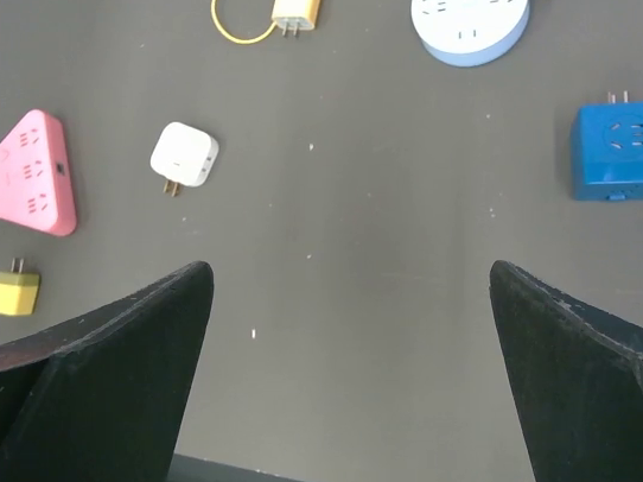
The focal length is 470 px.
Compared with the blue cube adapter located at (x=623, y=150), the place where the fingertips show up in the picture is lower.
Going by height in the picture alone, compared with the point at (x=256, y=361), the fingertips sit higher.
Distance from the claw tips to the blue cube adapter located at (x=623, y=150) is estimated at 25.5 cm.
